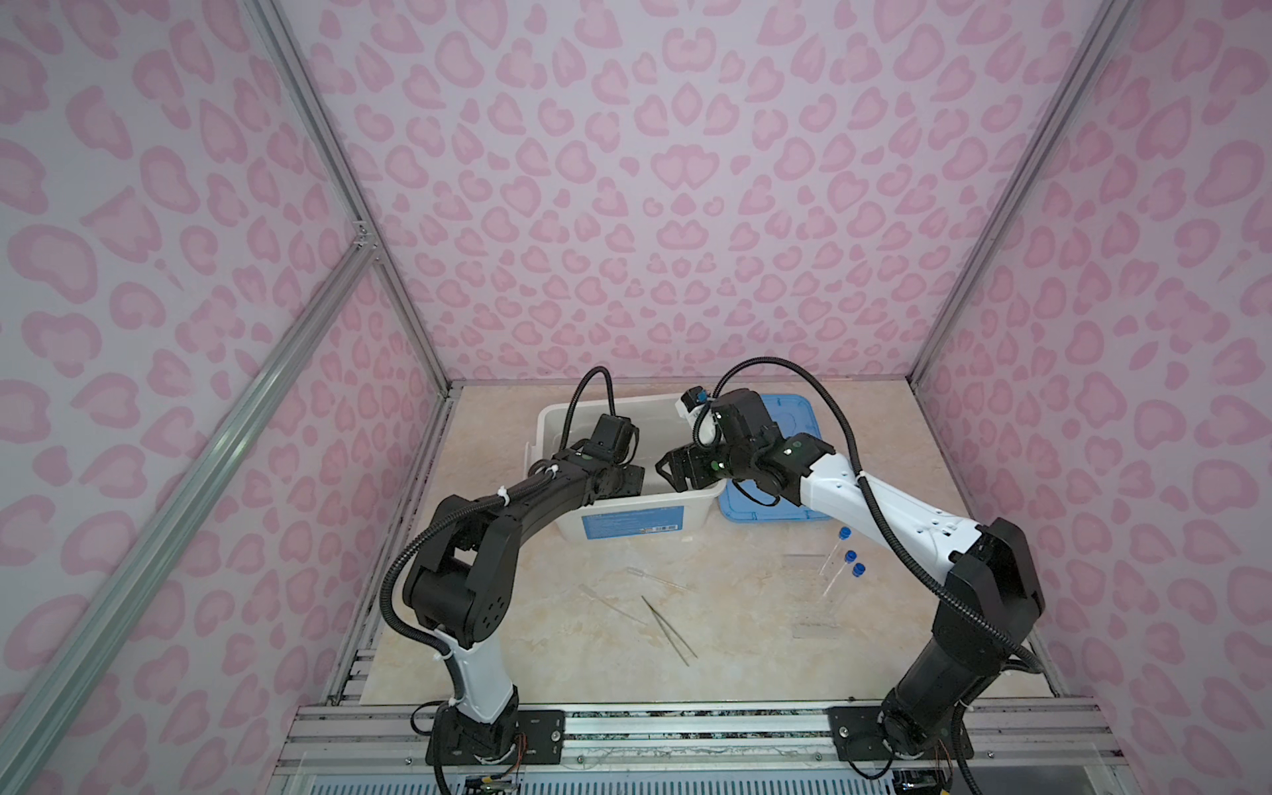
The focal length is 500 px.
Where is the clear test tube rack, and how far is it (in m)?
(825, 620), 0.858 m
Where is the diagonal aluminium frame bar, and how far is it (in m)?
(295, 344), 0.737 m
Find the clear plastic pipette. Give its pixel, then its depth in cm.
(632, 570), 92.3 cm
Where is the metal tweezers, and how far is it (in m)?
(657, 615), 0.868 m
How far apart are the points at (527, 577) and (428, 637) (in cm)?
42.4
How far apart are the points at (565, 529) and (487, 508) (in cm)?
40.1
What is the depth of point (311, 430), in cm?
82.2
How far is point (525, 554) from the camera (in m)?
0.94
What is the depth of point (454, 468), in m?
1.07
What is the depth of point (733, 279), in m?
1.06
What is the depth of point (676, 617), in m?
0.87
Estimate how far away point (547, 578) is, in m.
0.92
